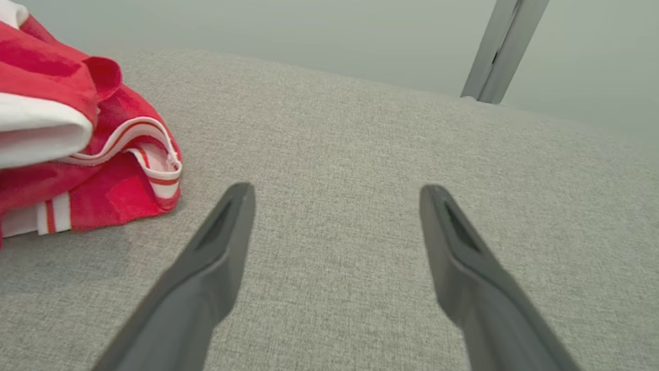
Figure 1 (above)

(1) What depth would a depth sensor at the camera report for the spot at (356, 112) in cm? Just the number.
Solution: 35.3
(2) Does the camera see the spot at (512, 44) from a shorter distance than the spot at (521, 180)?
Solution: No
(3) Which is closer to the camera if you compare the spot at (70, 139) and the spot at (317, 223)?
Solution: spot at (70, 139)
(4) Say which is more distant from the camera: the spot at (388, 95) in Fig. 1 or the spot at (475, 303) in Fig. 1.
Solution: spot at (388, 95) in Fig. 1
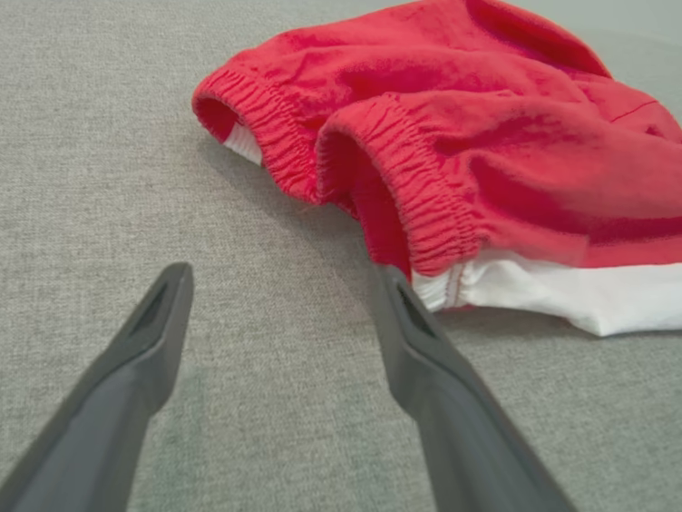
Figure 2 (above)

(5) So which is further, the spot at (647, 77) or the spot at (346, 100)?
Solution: spot at (647, 77)
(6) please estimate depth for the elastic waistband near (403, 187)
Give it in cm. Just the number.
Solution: 12.8
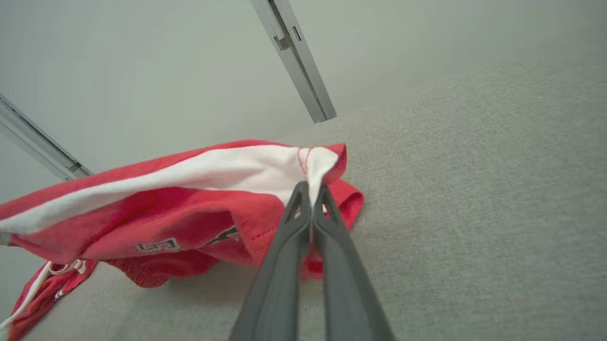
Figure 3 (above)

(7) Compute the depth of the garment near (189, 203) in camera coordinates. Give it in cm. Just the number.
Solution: 12.7
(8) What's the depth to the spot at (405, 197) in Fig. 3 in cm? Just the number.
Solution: 19.4
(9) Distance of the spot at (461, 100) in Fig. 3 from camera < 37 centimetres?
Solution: Yes
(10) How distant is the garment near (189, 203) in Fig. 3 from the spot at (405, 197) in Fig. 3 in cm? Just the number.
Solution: 16.1
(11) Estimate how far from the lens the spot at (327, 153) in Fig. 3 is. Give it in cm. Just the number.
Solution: 10.3
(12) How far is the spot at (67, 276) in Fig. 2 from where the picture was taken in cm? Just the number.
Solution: 13.0
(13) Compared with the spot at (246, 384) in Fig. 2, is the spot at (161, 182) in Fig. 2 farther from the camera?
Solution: Yes
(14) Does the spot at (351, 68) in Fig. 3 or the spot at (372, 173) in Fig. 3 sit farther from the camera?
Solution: spot at (351, 68) in Fig. 3
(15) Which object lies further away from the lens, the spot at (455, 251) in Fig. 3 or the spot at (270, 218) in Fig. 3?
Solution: spot at (455, 251) in Fig. 3
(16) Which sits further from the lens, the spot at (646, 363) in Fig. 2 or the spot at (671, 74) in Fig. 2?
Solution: spot at (671, 74) in Fig. 2
